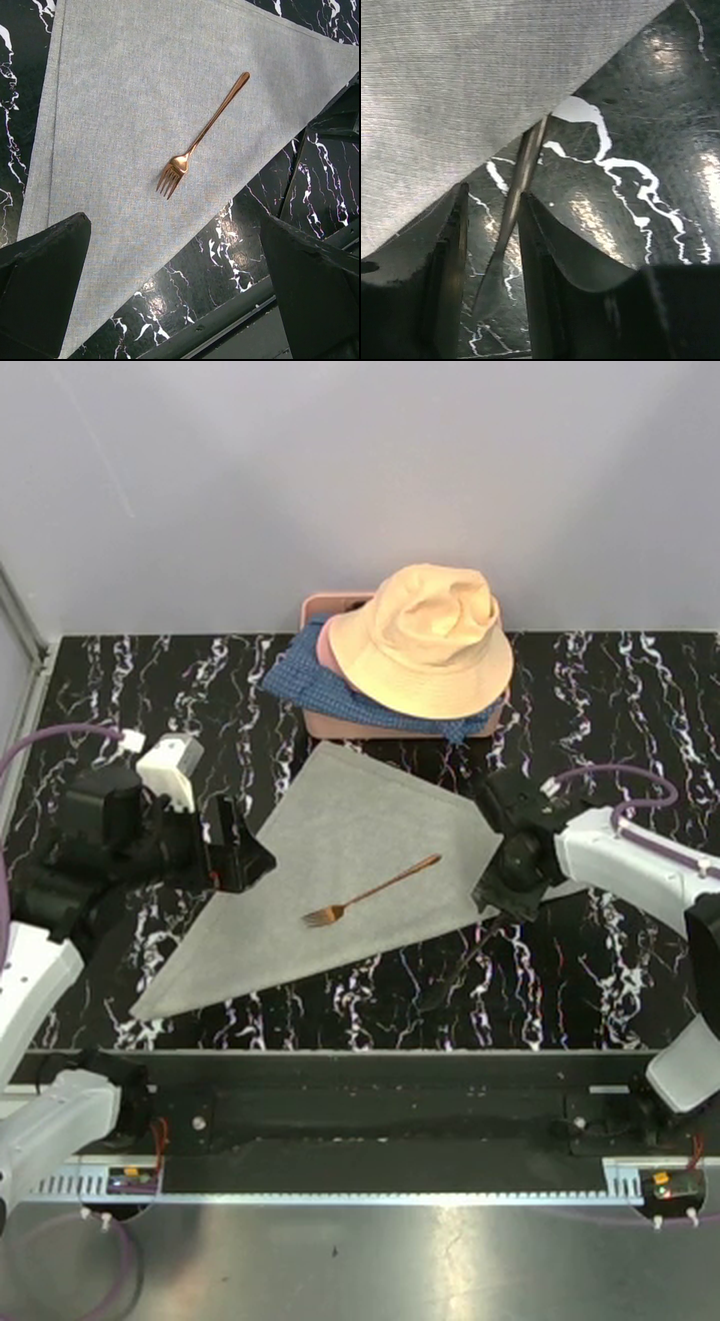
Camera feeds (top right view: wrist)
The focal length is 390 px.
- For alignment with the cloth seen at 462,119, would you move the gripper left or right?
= left
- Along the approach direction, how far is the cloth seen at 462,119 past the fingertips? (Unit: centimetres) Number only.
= 3.2
